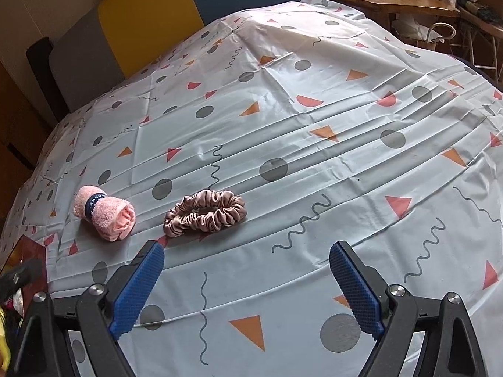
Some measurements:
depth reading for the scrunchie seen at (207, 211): 22.2 centimetres
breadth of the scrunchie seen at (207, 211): 4.3 centimetres
